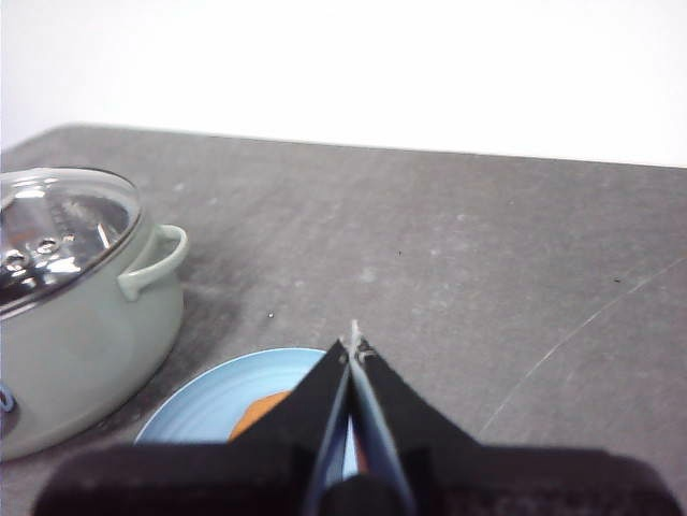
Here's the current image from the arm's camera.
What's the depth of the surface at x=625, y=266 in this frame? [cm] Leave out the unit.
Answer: 50.7
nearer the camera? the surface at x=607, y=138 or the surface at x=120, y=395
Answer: surface at x=120, y=395
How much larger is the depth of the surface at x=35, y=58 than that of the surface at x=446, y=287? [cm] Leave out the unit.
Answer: 43.3
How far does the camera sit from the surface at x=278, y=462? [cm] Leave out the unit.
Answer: 5.4
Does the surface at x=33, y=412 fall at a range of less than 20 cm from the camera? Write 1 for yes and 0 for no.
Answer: 0
